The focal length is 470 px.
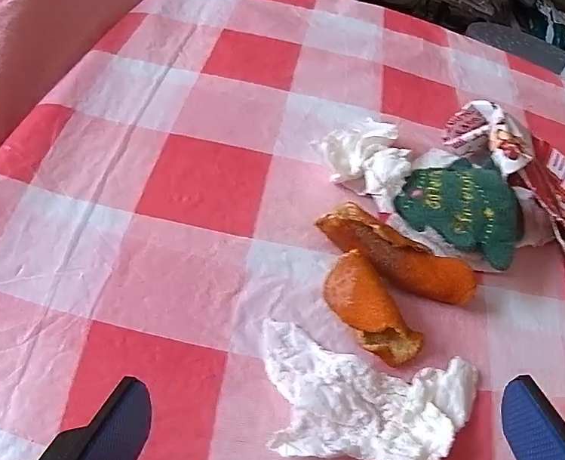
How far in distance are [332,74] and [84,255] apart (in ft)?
0.640

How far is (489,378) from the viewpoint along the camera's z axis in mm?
187

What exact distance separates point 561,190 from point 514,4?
4.304 ft

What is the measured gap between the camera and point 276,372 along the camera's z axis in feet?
0.574

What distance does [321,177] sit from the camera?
0.242 metres

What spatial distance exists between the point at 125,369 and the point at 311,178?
133mm

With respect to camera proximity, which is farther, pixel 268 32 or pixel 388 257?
pixel 268 32

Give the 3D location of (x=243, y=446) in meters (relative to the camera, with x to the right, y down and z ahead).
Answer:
(-0.016, 0.079, 0.158)

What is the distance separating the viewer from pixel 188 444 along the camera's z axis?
0.508 feet

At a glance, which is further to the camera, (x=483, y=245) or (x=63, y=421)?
(x=483, y=245)

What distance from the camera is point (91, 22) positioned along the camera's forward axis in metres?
0.288

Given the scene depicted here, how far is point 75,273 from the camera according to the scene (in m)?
0.188

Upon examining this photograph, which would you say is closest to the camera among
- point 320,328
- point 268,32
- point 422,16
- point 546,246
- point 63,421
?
point 63,421

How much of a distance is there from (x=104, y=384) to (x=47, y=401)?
2.4cm

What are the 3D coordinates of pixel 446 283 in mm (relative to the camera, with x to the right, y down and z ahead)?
(73, 24, 199)

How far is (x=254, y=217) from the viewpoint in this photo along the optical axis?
0.221 m

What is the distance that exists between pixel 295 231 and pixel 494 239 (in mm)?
94

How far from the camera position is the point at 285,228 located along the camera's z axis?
21.9 centimetres

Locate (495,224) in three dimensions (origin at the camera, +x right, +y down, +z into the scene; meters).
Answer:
(0.100, -0.003, 0.202)

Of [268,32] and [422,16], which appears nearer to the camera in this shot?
[268,32]

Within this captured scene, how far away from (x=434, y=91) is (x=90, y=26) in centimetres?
24.7

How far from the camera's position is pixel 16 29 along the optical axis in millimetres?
239

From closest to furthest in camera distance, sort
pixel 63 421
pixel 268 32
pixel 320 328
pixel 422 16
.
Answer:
1. pixel 63 421
2. pixel 320 328
3. pixel 268 32
4. pixel 422 16
